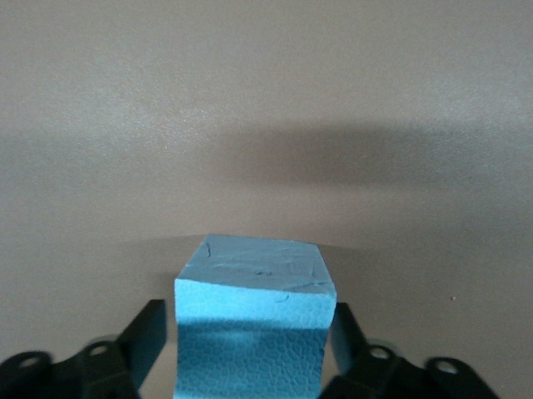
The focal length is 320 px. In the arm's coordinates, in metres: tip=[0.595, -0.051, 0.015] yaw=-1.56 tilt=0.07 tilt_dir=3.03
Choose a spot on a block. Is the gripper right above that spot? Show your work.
Block: at (249, 325)
Going straight down, the gripper lands at: (248, 324)
Error right in the picture ~ 0.004 m
Error up in the picture ~ 0.026 m
Picture right, in the arm's axes = (cos(yaw), sin(yaw)) = (cos(-1.56), sin(-1.56)) = (0.011, -1.000)
Picture up, in the arm's axes = (-sin(yaw), cos(yaw)) = (1.000, 0.011)
Move = error right * picture right + error up * picture up = 0.004 * (0.011, -1.000) + 0.026 * (1.000, 0.011) = (0.026, -0.004) m
New position = tip + move = (0.595, -0.051) + (0.026, -0.004) = (0.621, -0.055) m
Distance to move = sqrt(0.026**2 + (-0.004)**2) = 0.026 m
Lined up (within 0.02 m)? 0.026 >= 0.02, so no
